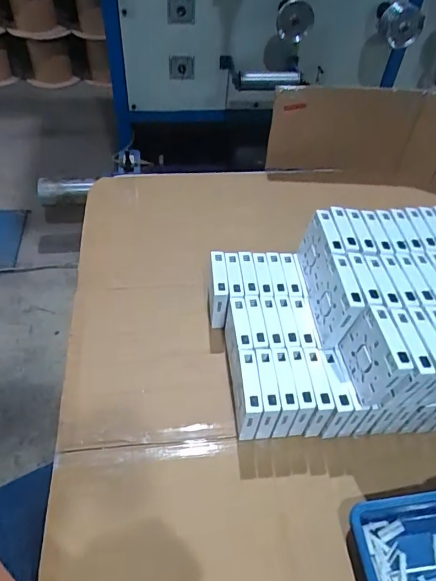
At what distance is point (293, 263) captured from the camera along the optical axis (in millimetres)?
660

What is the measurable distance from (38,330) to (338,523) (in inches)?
50.61

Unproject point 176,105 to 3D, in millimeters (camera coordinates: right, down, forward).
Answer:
(-182, -823, 1895)

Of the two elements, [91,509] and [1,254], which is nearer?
[91,509]

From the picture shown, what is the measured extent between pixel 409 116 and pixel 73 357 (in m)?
0.824

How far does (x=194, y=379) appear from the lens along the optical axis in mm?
627

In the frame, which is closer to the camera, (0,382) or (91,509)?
(91,509)

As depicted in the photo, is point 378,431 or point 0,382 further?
point 0,382

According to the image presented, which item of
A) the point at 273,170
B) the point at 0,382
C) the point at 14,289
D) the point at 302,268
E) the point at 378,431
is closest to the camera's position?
the point at 378,431

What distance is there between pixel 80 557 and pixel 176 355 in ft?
0.965

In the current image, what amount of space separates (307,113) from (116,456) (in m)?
0.748

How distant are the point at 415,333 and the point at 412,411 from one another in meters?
0.113

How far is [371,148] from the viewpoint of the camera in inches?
38.02

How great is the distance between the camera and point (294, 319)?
594 millimetres

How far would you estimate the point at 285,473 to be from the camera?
537 mm

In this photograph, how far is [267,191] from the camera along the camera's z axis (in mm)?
936

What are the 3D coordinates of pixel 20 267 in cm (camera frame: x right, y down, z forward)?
(-80.0, -9.5, 172.6)

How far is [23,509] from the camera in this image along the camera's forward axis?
1.608 ft

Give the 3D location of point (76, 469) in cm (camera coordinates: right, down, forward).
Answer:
(-17.3, 21.9, 52.2)

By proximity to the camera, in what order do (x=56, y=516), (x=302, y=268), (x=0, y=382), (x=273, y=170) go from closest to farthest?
(x=56, y=516) → (x=302, y=268) → (x=273, y=170) → (x=0, y=382)

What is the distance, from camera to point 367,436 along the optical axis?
57.2 centimetres

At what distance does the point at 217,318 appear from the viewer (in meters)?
0.648

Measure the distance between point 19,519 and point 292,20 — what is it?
1.755 metres
